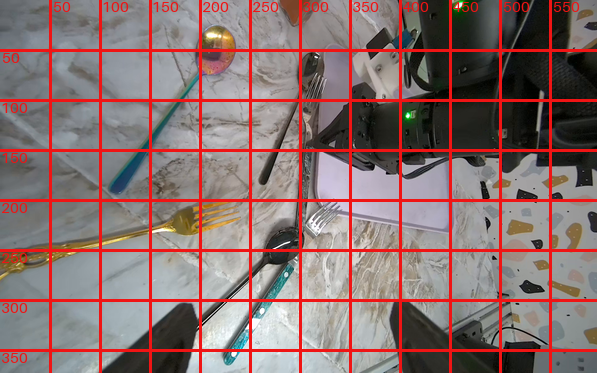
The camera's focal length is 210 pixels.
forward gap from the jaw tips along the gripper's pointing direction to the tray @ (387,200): 10.8 inches.
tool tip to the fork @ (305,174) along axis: 8.4 inches.
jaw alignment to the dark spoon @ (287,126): Left 0.4 inches; up 1.4 inches.
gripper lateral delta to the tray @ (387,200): Right 6.7 inches.
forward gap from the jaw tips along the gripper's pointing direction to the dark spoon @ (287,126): 9.4 inches.
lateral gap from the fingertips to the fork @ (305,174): Right 0.6 inches.
